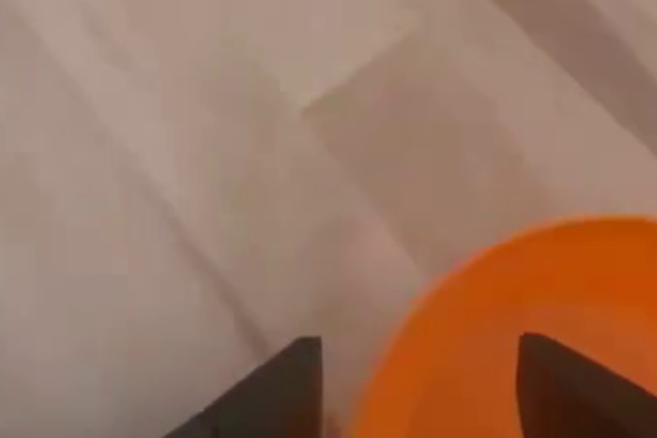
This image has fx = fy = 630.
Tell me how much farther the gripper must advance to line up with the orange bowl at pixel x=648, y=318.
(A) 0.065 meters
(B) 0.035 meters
(A) 0.065 meters

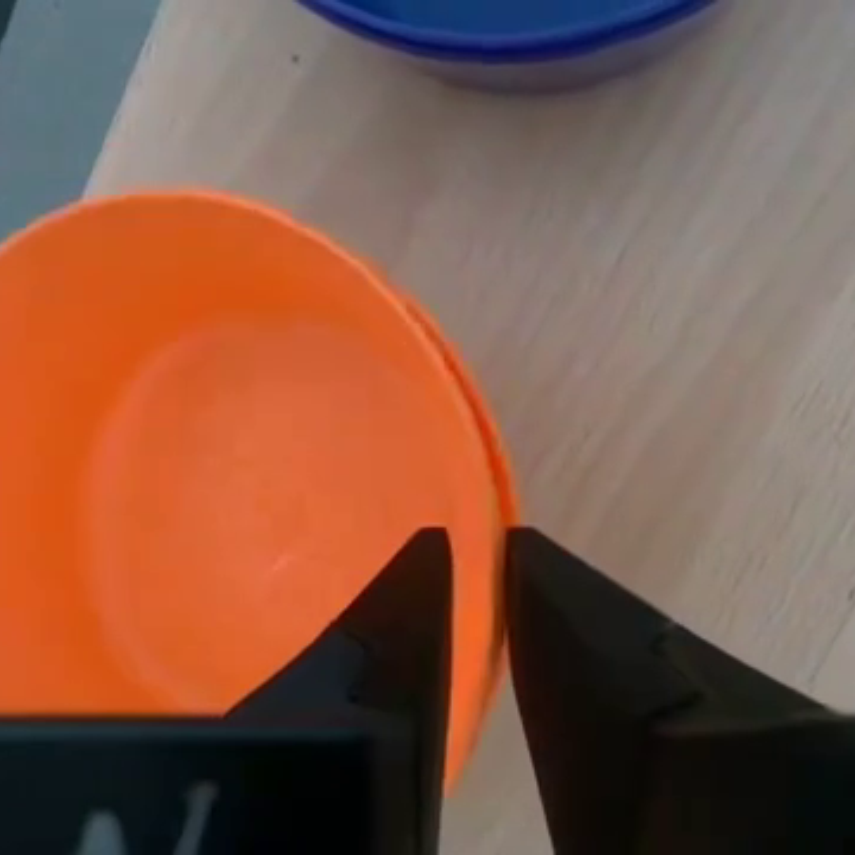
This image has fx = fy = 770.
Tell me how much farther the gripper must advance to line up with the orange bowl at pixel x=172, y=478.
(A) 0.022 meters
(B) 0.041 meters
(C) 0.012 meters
(B) 0.041 meters

